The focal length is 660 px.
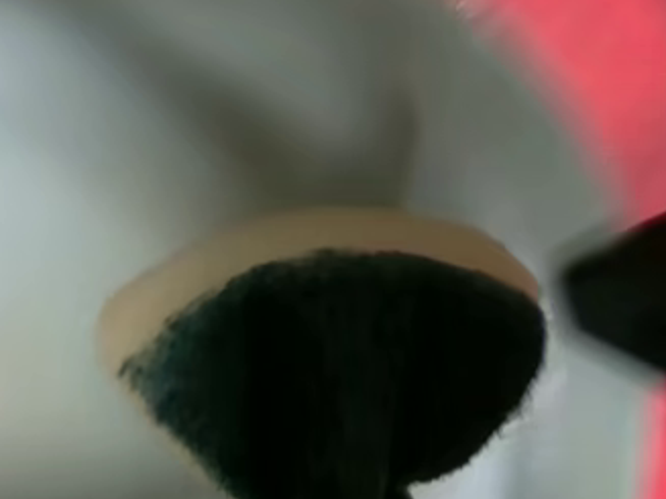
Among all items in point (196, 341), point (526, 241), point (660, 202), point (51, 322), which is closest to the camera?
point (196, 341)

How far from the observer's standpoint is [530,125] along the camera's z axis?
132 millimetres

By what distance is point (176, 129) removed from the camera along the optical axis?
9.6 cm

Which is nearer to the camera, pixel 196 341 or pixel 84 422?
pixel 196 341

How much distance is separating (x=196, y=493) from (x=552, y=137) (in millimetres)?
97

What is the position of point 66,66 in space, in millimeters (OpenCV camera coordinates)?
(-35, -24, 87)

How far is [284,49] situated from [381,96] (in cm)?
1.9

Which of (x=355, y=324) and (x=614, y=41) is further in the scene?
(x=614, y=41)

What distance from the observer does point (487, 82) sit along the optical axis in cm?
12.4

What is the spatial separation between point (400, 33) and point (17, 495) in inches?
3.64

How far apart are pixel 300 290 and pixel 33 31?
4.9 cm

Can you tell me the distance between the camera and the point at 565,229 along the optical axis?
142mm

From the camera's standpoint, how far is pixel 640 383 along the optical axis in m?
0.168

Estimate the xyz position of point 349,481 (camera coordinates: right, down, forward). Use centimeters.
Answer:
(0.2, 2.6, 7.2)

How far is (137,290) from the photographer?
96 millimetres

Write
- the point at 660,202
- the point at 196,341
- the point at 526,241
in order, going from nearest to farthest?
the point at 196,341, the point at 526,241, the point at 660,202

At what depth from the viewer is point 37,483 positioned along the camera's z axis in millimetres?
92

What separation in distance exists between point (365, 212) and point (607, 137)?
0.066 metres

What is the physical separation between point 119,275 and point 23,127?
0.076ft

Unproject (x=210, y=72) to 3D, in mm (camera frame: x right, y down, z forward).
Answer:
(-18, -26, 97)

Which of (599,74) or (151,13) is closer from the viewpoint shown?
(151,13)

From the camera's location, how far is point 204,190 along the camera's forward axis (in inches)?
3.89

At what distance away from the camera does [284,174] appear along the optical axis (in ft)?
0.346
